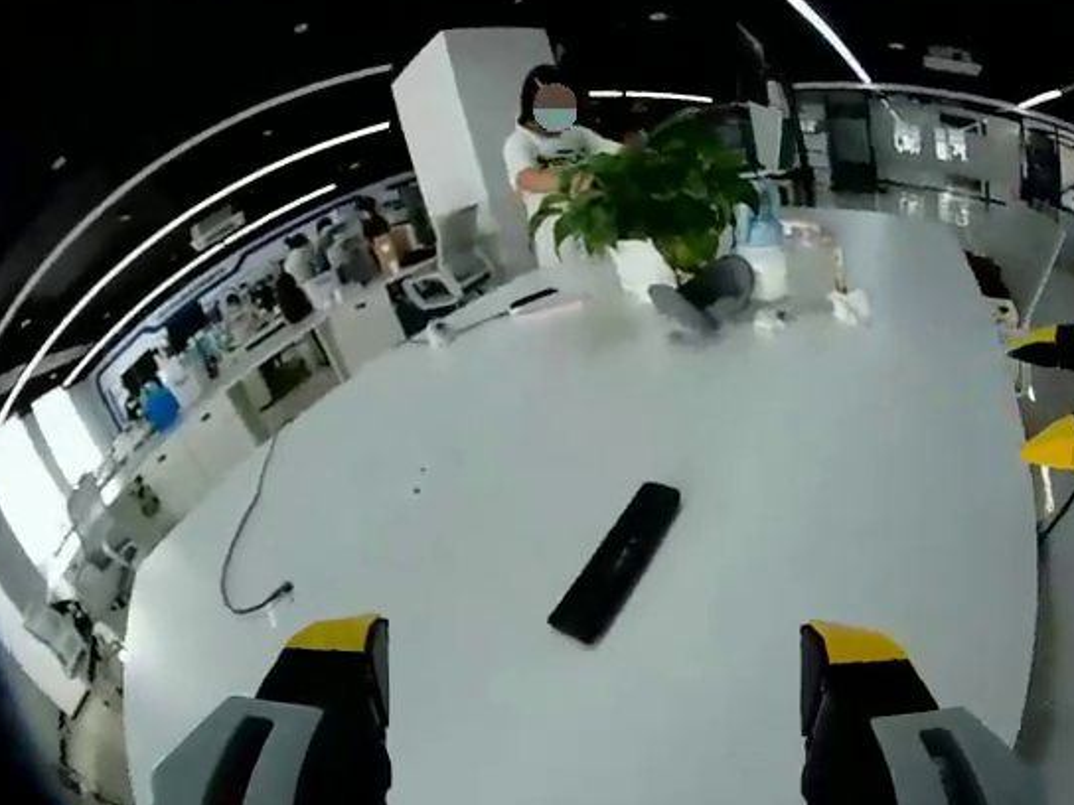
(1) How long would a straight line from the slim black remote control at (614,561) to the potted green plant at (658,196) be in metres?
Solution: 0.497 metres or so.
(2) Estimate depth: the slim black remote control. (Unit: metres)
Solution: 0.302 metres or so.
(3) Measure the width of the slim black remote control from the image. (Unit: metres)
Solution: About 0.041 metres across.
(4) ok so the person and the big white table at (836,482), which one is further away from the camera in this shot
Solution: Probably the person.
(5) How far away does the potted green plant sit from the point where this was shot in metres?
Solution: Depth: 0.540 metres.
